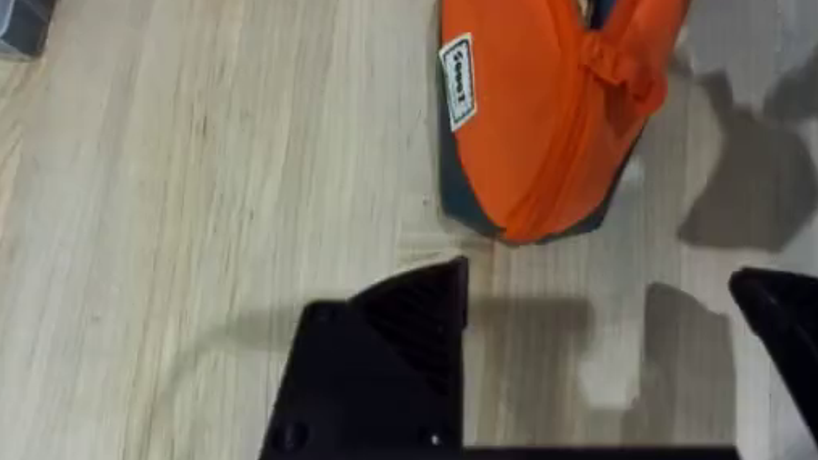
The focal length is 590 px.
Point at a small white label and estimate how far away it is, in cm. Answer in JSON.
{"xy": [460, 81], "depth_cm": 25.0}
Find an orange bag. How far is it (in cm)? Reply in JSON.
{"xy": [547, 102], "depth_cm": 20.9}
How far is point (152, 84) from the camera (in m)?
0.290
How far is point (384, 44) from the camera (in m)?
0.300
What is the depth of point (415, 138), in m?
0.292
